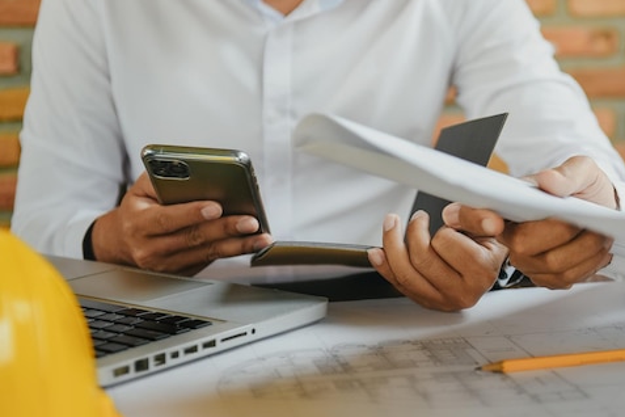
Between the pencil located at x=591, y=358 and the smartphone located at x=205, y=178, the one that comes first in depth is the pencil.
